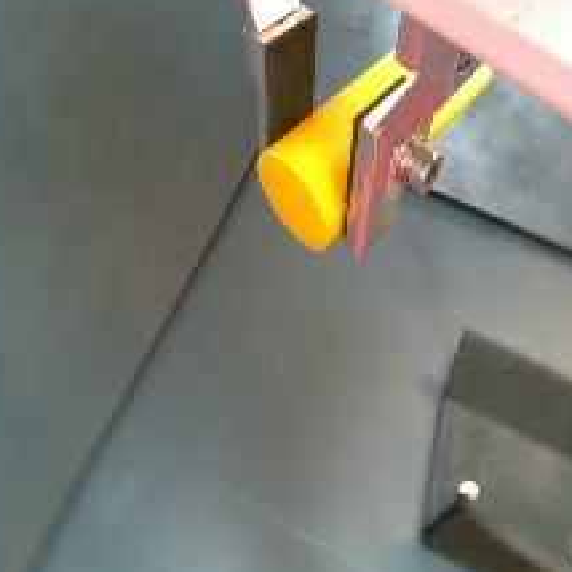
Depth to the spot at (517,557), please. Use a full sentence.
Seen from the camera, the spot at (517,557) lies at a depth of 0.215 meters.
Say which is nearer to the lens: the spot at (188,306) or the spot at (493,25). Use a full sentence.
Between the spot at (493,25) and the spot at (188,306), the nearer to the camera turns out to be the spot at (493,25).
does the spot at (418,132) sit closer to the lens than the spot at (241,447) does
(Y/N)
Y
Please report the distance between the lens and the spot at (348,402). Use a full sentence.
In this image, the depth of the spot at (348,402) is roughly 0.303 meters.
Determine whether the spot at (153,225) is positioned at a distance of less than 0.8 meters from the camera. (Y/N)
Y
How far would I have to move to get from the spot at (241,447) to the spot at (493,25) in a straight line? Reply in plain English.
Straight-line distance, the spot at (241,447) to the spot at (493,25): 0.258 meters.
